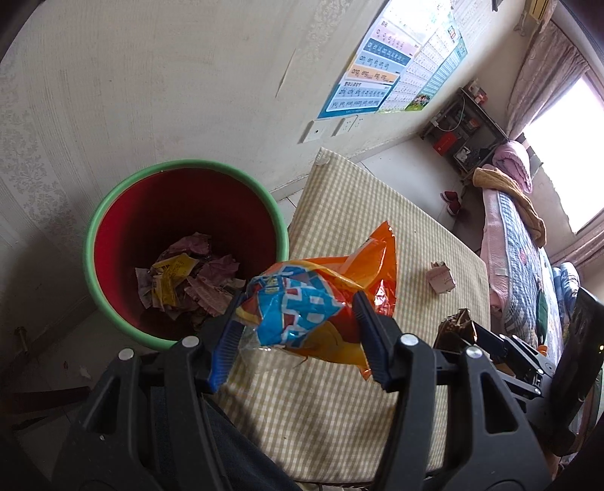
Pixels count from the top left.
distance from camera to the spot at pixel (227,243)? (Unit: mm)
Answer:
402mm
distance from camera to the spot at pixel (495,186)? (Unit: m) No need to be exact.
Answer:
1.09m
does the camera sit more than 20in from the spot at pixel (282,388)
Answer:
No
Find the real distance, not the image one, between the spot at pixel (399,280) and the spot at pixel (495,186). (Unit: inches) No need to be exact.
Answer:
54in
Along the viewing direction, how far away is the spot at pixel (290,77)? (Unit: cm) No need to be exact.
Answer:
39cm
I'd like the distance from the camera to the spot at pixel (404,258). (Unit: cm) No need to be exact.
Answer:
39cm
